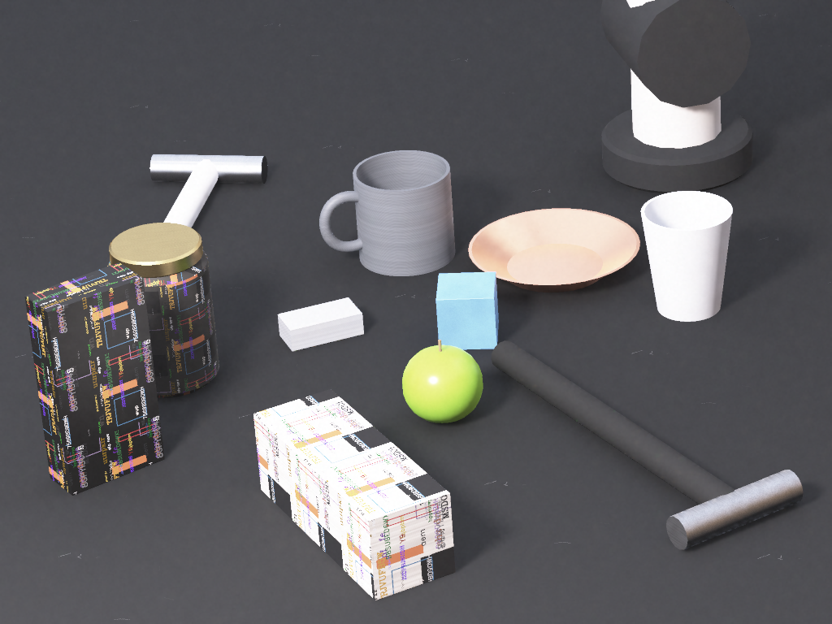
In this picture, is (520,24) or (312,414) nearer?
(312,414)

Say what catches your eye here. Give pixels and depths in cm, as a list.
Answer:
- mug (398, 214): 262.9 cm
- block (320, 324): 254.2 cm

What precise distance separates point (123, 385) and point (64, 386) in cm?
5.5

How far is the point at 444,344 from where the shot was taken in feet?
8.287

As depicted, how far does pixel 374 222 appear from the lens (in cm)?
264.2

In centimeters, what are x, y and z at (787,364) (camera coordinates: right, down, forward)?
(31.0, 4.4, 246.9)

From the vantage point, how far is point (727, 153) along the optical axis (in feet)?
9.081

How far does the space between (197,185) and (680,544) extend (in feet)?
2.503

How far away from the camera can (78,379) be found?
2316 mm

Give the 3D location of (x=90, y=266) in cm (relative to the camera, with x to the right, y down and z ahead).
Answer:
(-29.8, -4.1, 271.5)

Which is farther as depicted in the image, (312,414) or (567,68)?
(567,68)

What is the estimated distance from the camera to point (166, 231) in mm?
2476

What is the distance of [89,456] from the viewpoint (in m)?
2.349

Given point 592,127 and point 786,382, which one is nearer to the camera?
point 786,382

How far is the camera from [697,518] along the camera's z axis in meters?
2.218

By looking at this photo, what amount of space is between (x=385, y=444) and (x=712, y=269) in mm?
409

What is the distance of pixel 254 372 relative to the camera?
8.254 ft

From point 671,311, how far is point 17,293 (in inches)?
23.39
